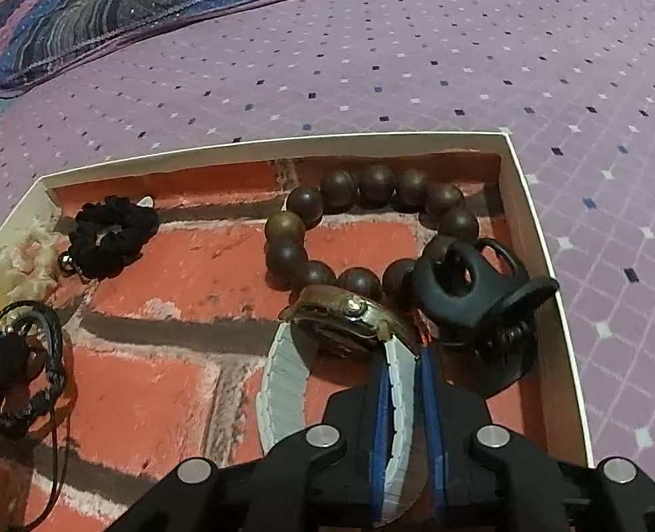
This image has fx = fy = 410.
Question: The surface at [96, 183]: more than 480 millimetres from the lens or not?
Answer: No

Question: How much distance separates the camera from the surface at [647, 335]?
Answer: That's 13.3 centimetres.

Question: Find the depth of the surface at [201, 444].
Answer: Close to 14.4 centimetres.

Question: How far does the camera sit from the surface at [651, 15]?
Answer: It's 43.4 centimetres away.

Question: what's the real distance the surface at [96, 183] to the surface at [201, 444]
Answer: It comes to 20.0 centimetres.

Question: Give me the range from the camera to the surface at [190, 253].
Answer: Looks like 21.5 centimetres.

